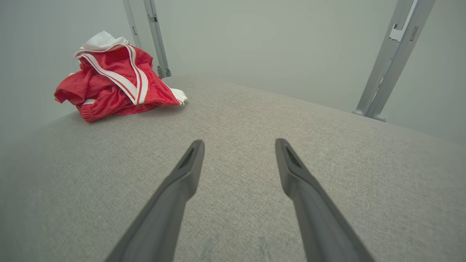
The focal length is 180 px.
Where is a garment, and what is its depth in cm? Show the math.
Location: (117, 86)
Edge pixels: (102, 117), (147, 53)
Apparent span = √((147 − 102)² + (117 − 53)²) = 78 px
True span ≈ 15.8 cm
Distance from the camera = focal length × true span / apparent span = 180 × 15.8 / 78 = 36.5 cm
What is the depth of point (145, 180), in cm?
22.4
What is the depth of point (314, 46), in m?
0.587
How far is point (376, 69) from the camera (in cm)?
52.7
